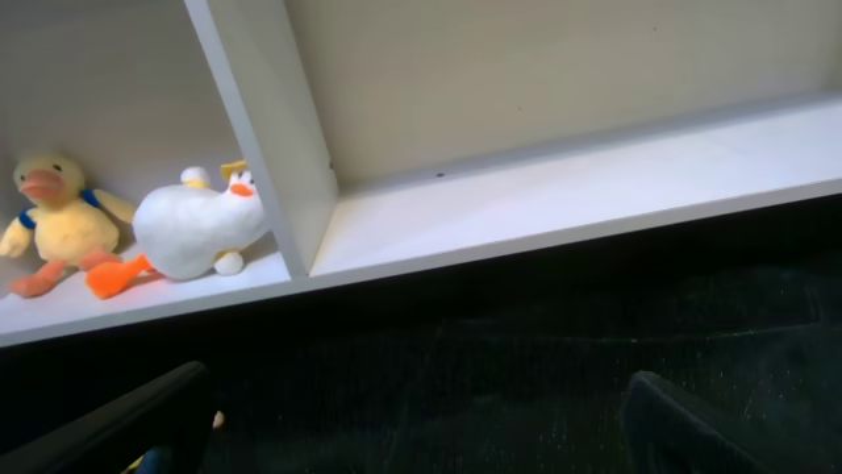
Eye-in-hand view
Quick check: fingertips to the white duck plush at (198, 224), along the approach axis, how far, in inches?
8.8 inches or so.
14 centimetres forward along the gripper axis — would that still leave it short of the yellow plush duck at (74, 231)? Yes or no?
yes
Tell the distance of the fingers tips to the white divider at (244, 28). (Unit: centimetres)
Around 28.2 centimetres, I'd say.
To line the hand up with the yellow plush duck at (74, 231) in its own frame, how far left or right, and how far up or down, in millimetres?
You'd move 331 millimetres left and 109 millimetres down.
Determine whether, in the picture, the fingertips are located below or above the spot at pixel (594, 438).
In the picture, the fingertips are above the spot at pixel (594, 438).
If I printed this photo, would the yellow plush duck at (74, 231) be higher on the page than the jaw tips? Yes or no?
Yes.
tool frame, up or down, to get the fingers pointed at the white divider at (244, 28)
Shift up.
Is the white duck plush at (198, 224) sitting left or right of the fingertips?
It's left for the white duck plush at (198, 224).
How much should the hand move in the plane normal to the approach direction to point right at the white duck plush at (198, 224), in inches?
It's 6.9 inches left and 2.9 inches down.
